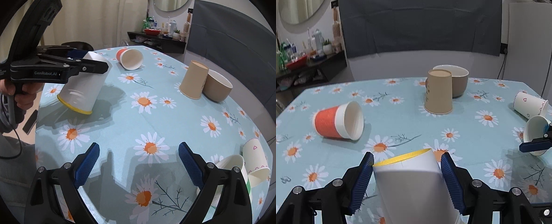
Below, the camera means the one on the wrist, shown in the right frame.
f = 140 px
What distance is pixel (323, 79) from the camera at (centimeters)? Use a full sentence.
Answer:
The depth of pixel (323, 79) is 74.0 centimeters.
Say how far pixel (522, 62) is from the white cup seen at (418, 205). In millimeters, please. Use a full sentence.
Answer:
The real-world distance between pixel (522, 62) and the white cup seen at (418, 205) is approximately 1083 millimeters.
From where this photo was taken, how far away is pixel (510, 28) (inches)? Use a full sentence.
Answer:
Seen from the camera, pixel (510, 28) lies at a depth of 30.5 inches.
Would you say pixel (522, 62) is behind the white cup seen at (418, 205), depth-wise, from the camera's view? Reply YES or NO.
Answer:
YES
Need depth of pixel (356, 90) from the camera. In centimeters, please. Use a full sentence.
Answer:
In camera coordinates, pixel (356, 90) has a depth of 44.0 centimeters.
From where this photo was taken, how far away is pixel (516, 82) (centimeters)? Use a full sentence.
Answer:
The camera sees pixel (516, 82) at a depth of 50.2 centimeters.
